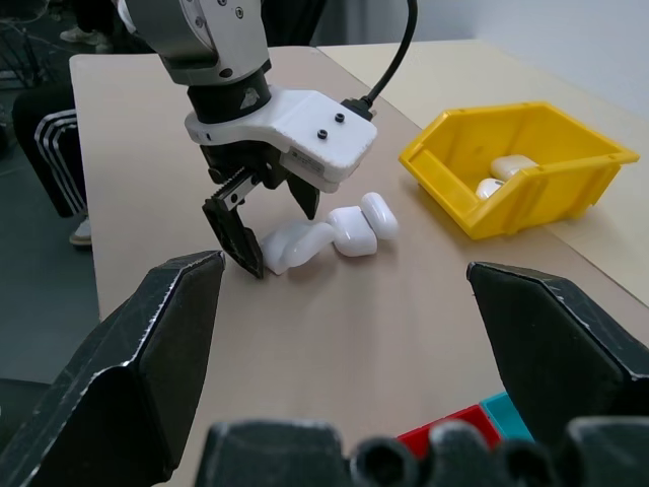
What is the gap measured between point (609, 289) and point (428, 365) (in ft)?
0.577

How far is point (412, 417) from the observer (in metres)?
0.224

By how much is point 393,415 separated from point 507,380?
0.153 meters

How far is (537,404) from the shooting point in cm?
7.4

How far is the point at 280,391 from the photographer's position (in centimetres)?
22.9

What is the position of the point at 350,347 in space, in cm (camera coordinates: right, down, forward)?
(2.0, 6.6, 25.6)

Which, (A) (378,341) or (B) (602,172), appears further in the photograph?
(B) (602,172)

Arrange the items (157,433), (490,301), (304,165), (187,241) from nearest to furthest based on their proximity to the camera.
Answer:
(157,433) < (490,301) < (304,165) < (187,241)

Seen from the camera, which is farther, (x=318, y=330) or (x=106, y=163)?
(x=106, y=163)

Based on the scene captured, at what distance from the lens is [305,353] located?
0.818 ft

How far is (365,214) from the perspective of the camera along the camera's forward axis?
0.330 meters

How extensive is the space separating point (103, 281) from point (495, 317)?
0.266m

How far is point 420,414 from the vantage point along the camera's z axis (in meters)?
0.225

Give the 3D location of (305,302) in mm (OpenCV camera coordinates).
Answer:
(-9, 42, 281)

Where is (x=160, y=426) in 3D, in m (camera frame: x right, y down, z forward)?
(-0.025, 0.029, 0.062)

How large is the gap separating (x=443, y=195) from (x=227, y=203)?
0.634ft

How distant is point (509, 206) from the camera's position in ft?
1.065

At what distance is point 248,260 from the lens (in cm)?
27.7

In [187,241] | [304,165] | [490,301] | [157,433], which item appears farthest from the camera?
[187,241]

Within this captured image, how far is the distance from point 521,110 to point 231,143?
0.318 metres

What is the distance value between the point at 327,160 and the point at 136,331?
0.165 m

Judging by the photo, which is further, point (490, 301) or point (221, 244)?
point (221, 244)

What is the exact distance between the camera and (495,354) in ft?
0.303
